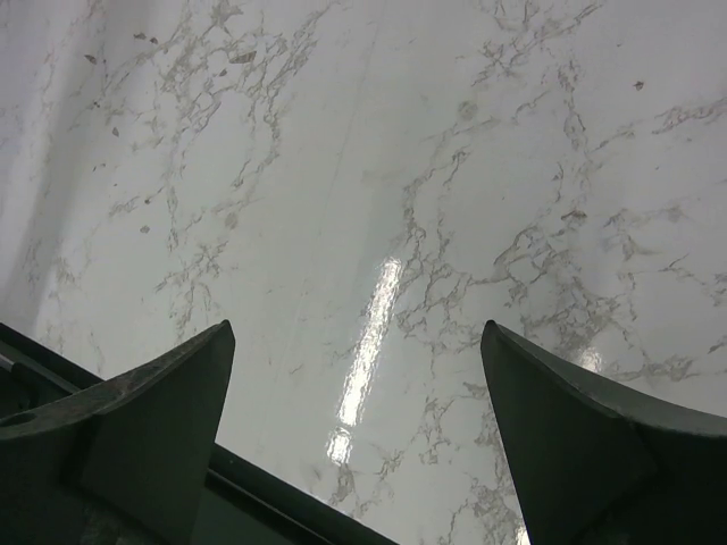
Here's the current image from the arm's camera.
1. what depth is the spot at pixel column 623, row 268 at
About 24.6 centimeters.
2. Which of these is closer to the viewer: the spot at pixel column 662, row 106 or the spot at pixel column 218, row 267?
The spot at pixel column 662, row 106.
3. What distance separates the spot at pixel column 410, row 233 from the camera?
About 29.5 centimeters.
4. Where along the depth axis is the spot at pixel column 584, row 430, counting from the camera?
About 8.2 centimeters.
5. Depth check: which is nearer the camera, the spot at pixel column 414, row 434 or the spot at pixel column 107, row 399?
The spot at pixel column 107, row 399.
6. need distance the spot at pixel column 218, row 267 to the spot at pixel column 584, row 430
About 31.3 centimeters.
